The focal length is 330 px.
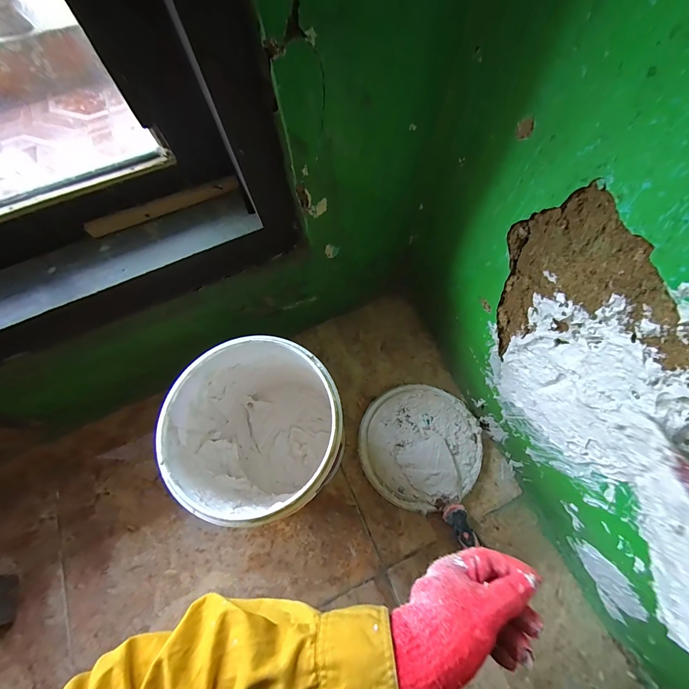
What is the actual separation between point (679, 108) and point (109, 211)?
1.546 ft

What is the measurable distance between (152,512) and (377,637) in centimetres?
38.6

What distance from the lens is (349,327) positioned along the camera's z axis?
1.857ft

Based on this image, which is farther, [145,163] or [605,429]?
[145,163]

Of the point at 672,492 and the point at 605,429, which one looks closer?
the point at 672,492

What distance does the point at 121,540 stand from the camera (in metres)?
0.463

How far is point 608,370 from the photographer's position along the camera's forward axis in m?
0.270

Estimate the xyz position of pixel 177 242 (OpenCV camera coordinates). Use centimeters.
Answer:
(-18.8, -11.5, 36.6)

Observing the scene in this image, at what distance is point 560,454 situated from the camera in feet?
1.210

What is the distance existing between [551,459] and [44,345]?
1.971ft

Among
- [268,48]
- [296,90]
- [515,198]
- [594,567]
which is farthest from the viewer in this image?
[594,567]

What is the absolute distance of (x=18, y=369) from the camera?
38.1cm

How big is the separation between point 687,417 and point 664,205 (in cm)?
14.8

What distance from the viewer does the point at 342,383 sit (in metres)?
0.531

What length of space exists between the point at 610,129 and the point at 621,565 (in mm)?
419

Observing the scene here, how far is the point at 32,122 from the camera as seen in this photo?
1031 mm

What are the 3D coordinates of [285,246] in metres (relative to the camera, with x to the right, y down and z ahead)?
(-0.074, -0.123, 0.410)

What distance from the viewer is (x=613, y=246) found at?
230 mm

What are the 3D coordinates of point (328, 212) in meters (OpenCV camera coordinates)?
(-0.017, -0.144, 0.354)

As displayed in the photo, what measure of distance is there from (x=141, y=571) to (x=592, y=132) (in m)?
0.669

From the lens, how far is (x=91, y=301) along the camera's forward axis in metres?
0.352

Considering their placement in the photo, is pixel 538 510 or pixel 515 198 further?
pixel 538 510

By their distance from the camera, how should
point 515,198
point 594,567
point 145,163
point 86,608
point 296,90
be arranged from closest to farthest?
point 296,90
point 515,198
point 145,163
point 594,567
point 86,608
